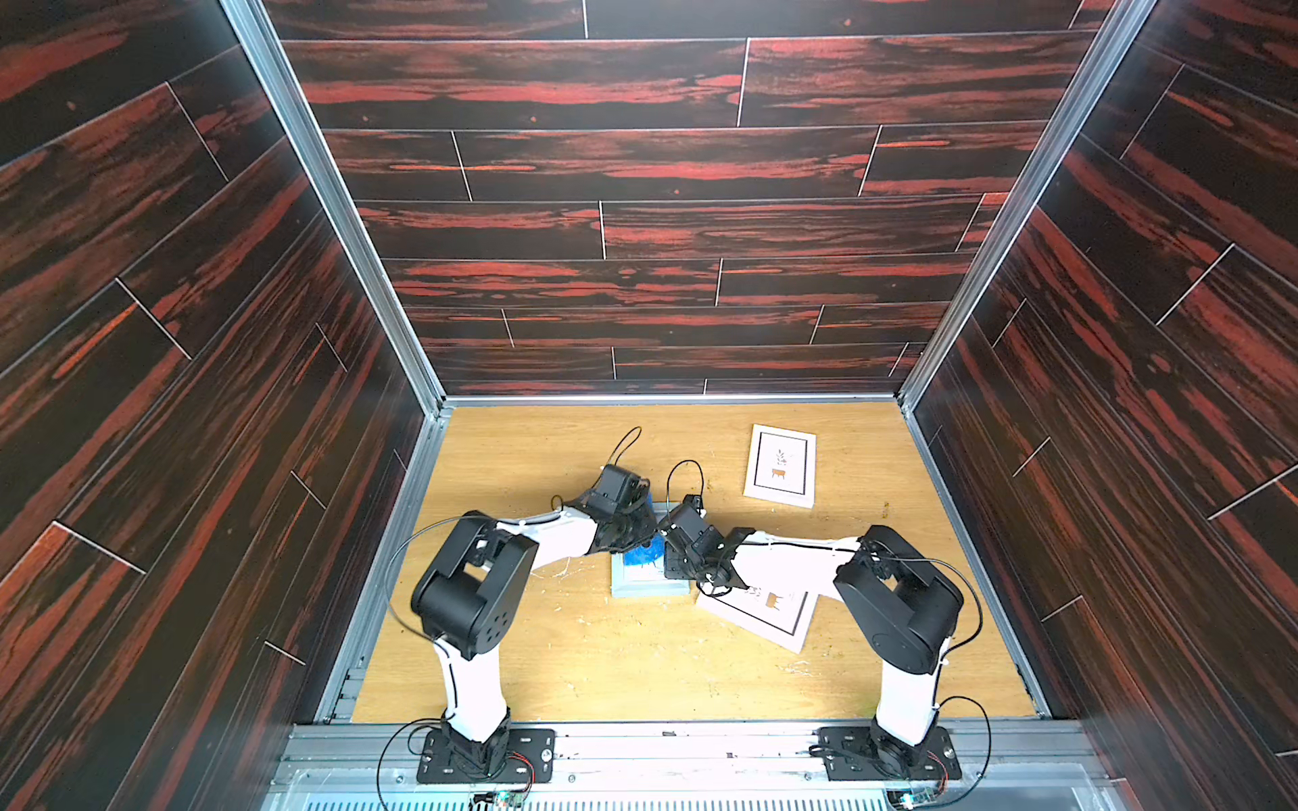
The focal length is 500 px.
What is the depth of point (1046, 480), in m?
0.82
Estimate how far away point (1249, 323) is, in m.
0.54
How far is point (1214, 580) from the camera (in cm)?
58.4
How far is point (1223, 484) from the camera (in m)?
0.57
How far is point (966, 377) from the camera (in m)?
1.04
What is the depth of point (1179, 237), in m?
0.61
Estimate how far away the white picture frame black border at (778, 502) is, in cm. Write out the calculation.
Physical size ≈ 14.9 cm
Edge pixels: (742, 494), (814, 510)
Apparent size = √((814 − 742)² + (510 − 494)²) = 74 px
Depth = focal length × physical size / apparent size = 500 × 14.9 / 74 = 100.7 cm
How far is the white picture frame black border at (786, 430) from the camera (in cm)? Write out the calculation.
Physical size ≈ 14.5 cm
Edge pixels: (754, 423), (818, 436)
Apparent size = √((818 − 754)² + (436 − 423)²) = 65 px
Depth = focal length × physical size / apparent size = 500 × 14.5 / 65 = 111.5 cm
